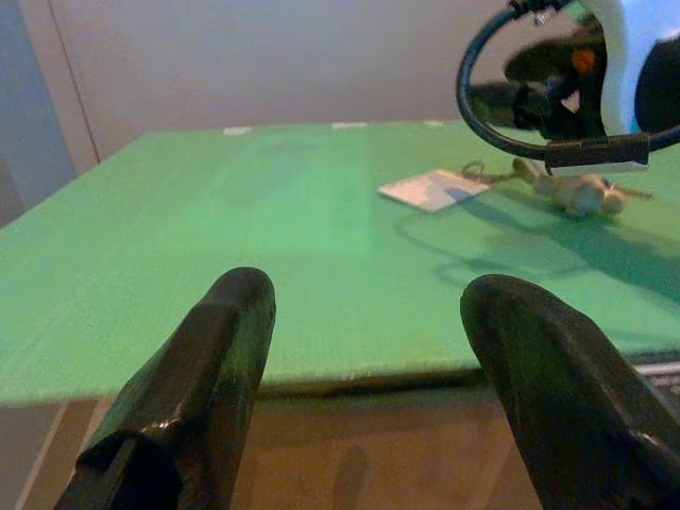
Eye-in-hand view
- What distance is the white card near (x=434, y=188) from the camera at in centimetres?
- The depth is 31.9 cm.
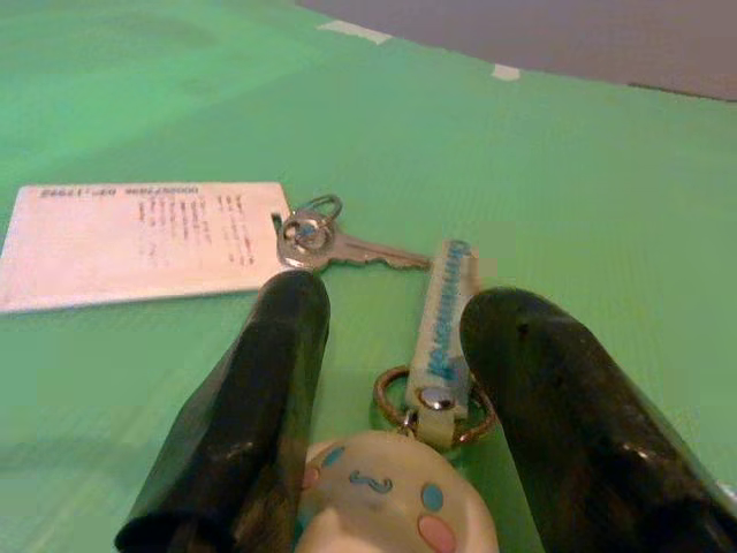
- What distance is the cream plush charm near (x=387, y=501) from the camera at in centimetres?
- The depth is 7.6 cm.
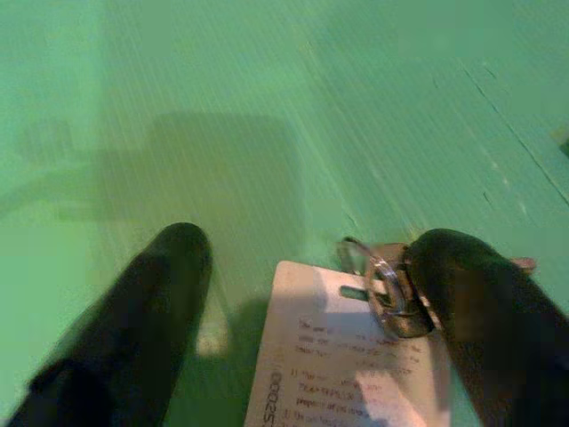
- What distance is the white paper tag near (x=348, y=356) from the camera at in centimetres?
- The depth is 9.4 cm.
